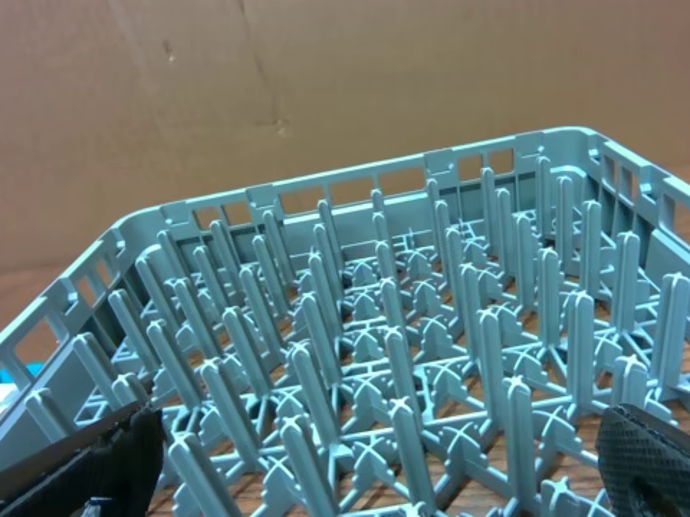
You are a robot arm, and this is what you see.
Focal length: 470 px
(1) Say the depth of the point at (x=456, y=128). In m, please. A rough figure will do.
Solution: Its depth is about 0.56 meters.
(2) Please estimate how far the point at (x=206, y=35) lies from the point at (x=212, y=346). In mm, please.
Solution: Approximately 359 millimeters.
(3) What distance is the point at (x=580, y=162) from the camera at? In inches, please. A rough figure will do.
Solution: Somewhere near 18 inches.
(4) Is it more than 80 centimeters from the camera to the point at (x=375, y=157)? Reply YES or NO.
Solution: NO
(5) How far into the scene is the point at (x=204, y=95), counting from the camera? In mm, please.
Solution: Looks like 569 millimeters.
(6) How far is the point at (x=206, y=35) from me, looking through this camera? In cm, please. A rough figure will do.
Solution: 54 centimeters or so.
